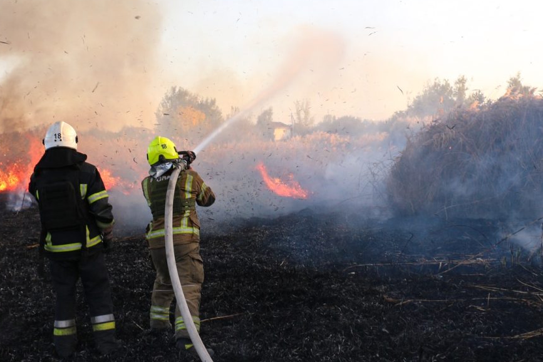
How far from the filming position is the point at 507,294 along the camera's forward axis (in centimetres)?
732

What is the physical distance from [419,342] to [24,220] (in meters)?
10.5

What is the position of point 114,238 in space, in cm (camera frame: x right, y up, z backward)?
(-321, -117, -1152)

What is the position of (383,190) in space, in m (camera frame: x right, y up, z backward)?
(2.66, -0.22, -13.92)

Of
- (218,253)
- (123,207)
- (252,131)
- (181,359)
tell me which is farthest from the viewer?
(252,131)

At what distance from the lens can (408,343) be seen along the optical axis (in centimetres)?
574

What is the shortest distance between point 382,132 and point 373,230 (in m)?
12.5

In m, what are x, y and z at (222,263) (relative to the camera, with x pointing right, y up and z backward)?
(-0.80, -1.34, -9.29)

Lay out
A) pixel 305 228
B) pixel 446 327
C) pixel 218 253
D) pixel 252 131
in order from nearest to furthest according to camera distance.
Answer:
pixel 446 327 < pixel 218 253 < pixel 305 228 < pixel 252 131

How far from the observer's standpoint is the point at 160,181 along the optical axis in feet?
20.0

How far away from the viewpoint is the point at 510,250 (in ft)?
30.3

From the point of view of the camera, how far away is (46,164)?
17.6ft

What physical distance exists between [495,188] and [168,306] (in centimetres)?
748

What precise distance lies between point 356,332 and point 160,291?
2091mm

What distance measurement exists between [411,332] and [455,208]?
5867 mm

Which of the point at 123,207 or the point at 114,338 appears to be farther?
the point at 123,207

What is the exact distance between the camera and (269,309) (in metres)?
6.88

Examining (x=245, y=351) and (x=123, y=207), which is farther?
(x=123, y=207)

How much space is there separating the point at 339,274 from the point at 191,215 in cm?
324

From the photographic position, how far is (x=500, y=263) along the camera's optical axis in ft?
28.6

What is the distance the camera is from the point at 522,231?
9683 millimetres

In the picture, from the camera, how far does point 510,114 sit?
11648 mm

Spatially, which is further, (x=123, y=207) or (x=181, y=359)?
(x=123, y=207)
